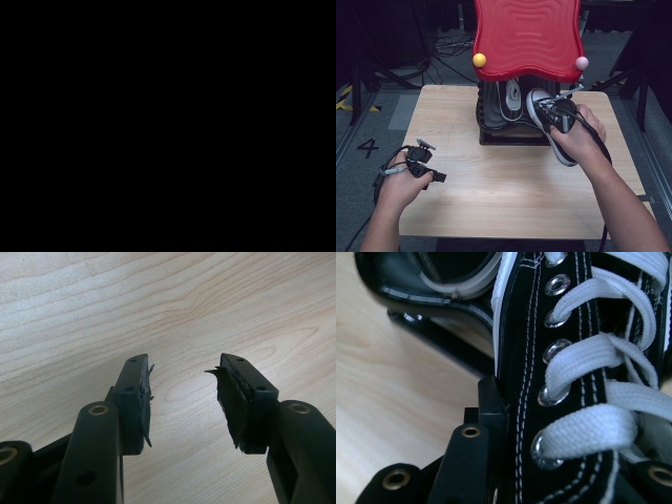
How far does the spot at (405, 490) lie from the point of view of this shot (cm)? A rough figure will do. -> About 5 cm.
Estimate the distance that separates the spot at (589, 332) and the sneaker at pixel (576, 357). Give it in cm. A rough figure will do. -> About 1 cm.
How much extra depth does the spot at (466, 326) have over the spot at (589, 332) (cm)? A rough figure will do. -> About 23 cm.
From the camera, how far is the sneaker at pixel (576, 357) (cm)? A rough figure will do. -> About 7 cm.
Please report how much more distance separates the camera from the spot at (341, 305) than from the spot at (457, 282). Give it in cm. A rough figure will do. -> About 14 cm.
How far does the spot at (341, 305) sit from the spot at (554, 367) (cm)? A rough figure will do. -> About 34 cm.
